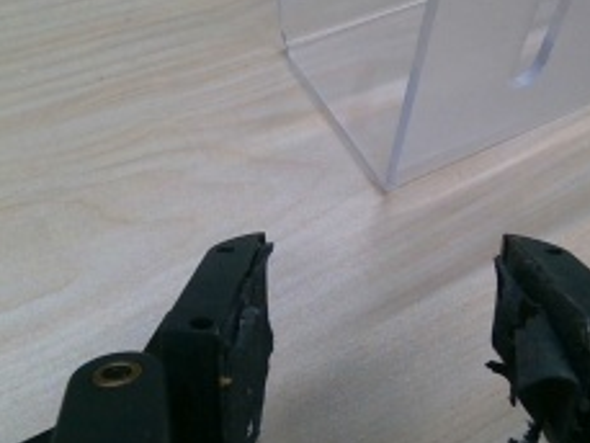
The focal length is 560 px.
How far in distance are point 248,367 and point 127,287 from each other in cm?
7.3

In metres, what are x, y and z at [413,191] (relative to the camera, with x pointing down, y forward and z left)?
(-0.009, 0.163, -0.035)

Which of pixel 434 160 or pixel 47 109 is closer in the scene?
pixel 434 160

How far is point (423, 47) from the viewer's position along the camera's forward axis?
0.369ft

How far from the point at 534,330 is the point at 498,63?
7.2 centimetres

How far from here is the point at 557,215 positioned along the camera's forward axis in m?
0.16

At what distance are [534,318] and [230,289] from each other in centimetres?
4.7

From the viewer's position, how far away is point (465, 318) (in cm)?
14.2

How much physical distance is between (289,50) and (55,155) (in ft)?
0.27

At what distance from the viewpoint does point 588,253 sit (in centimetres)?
15.2

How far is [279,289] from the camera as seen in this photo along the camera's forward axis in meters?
0.15

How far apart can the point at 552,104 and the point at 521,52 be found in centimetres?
3.8

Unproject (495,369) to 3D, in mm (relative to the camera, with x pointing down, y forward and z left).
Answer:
(35, 126, -47)

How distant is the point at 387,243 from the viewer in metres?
0.15

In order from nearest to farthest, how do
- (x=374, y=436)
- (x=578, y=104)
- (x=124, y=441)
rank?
(x=124, y=441), (x=374, y=436), (x=578, y=104)

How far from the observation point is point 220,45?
0.20m

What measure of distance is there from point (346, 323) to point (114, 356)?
78 mm

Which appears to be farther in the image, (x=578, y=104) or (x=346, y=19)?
(x=346, y=19)

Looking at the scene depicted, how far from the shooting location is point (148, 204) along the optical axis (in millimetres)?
161

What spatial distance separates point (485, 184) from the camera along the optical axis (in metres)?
0.16

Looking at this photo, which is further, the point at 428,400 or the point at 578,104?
the point at 578,104

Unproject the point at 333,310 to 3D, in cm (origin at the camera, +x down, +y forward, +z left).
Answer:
(2.3, 14.3, -1.0)

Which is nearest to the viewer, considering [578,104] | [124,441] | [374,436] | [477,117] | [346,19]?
[124,441]
